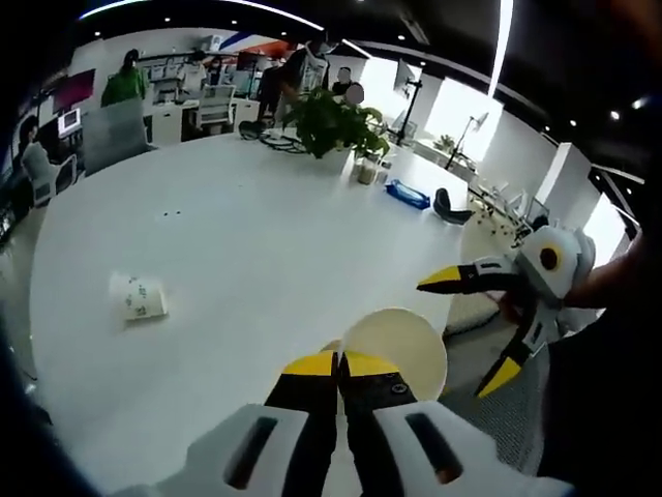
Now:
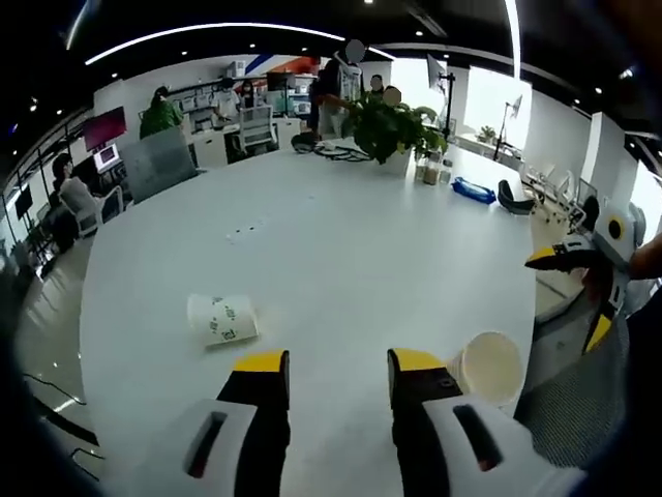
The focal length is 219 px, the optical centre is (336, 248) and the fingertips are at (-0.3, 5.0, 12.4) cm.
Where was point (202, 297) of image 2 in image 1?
[121, 275]
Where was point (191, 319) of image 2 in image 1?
[112, 295]
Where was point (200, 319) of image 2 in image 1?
[118, 295]
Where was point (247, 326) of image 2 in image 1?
[156, 304]
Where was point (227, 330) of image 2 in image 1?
[139, 307]
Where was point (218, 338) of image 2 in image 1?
[132, 313]
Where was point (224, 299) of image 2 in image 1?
[139, 278]
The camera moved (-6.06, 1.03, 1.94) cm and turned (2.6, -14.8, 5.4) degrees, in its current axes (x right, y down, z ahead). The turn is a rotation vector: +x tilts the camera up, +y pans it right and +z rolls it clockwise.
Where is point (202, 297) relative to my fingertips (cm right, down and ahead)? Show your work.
In image 1: (121, 275)
Lens distortion: too large to triangulate
Depth ≈ 23.0 cm
Right of the camera ≈ -16.7 cm
Down from the camera ≈ 6.1 cm
From the fingertips = (right, down, depth) − fingertips = (-16.7, 6.1, 23.0) − (-0.3, 5.0, 12.4) = (-16.4, 1.1, 10.6) cm
Between the fingers? no
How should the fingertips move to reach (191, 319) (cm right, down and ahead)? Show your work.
In image 1: (112, 295)
Lens distortion: too large to triangulate
Depth ≈ 20.6 cm
Right of the camera ≈ -17.0 cm
Down from the camera ≈ 8.4 cm
From the fingertips = (right, down, depth) − fingertips = (-17.0, 8.4, 20.6) − (-0.3, 5.0, 12.4) = (-16.7, 3.4, 8.2) cm
Between the fingers? no
